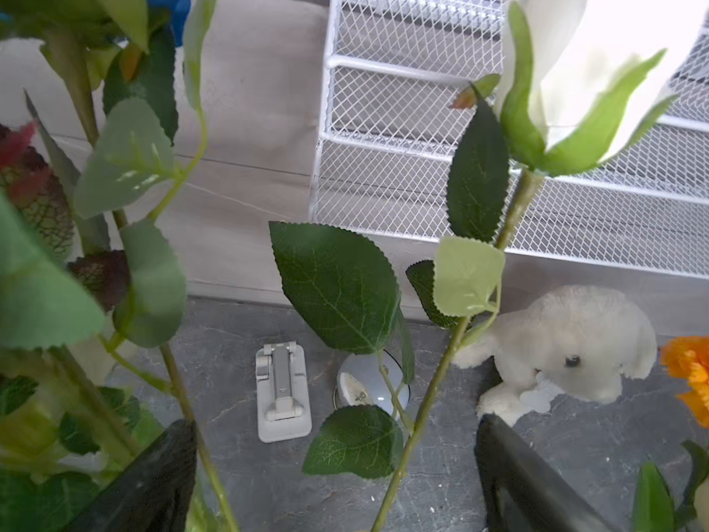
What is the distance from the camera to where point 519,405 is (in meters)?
0.475

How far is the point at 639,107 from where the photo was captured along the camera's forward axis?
10.2 centimetres

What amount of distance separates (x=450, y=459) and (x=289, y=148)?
1.354ft

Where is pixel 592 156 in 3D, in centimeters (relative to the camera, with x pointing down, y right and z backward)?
(-3.2, 7.2, -10.9)

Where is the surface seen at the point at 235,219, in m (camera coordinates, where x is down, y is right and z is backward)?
(-0.056, -0.151, -0.429)

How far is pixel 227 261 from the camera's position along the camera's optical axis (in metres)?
0.494

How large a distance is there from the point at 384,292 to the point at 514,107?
7.4cm

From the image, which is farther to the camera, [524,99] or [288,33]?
[288,33]

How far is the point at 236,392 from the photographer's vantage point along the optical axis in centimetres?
45.7

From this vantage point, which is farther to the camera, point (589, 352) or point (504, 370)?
point (504, 370)

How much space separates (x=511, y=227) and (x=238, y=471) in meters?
0.417

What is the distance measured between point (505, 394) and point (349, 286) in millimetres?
424

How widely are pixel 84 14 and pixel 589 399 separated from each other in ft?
1.534

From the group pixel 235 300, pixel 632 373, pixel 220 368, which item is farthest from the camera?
pixel 235 300

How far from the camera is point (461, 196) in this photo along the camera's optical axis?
5.46 inches

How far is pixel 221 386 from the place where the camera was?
456 mm

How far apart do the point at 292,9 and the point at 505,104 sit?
0.214 metres

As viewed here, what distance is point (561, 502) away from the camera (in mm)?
69

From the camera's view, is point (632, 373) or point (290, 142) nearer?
point (290, 142)

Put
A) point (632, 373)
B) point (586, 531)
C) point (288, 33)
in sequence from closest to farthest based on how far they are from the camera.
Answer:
point (586, 531), point (288, 33), point (632, 373)

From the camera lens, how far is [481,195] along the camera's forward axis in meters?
0.130

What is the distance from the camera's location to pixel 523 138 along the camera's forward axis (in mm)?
111

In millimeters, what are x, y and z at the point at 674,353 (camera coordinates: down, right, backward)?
(46, 181, -213)
